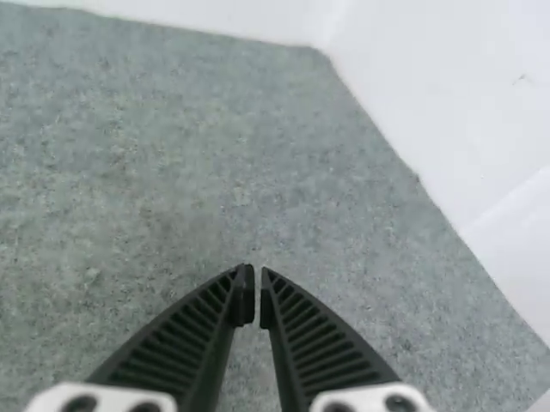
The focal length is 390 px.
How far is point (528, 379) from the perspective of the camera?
420 millimetres

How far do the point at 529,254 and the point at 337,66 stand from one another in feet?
1.417

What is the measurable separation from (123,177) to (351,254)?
246 mm

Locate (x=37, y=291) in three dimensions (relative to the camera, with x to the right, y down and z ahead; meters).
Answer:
(-0.171, 0.059, 0.271)

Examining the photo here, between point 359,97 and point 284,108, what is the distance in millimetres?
177

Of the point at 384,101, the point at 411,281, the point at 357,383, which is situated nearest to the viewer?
the point at 357,383

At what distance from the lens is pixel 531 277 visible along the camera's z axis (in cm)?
46.6

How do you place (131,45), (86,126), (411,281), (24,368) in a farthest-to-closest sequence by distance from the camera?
(131,45) > (411,281) > (86,126) > (24,368)

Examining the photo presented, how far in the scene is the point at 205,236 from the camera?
357mm

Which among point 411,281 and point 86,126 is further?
point 411,281

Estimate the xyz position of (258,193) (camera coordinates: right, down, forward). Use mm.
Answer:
(-27, -14, 419)

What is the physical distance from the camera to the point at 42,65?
401 millimetres

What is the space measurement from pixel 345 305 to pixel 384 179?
0.746ft

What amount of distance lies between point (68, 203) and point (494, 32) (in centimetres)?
50.7

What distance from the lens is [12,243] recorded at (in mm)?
283

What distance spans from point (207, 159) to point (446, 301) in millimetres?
313

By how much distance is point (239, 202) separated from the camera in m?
0.399

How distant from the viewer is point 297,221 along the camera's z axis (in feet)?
1.374

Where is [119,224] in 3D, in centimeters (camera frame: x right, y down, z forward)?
(-13.9, 1.5, 32.8)

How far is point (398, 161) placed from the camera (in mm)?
589

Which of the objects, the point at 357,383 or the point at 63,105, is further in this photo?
the point at 63,105

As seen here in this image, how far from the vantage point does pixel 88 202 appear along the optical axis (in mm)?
329

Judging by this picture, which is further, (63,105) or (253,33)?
(253,33)
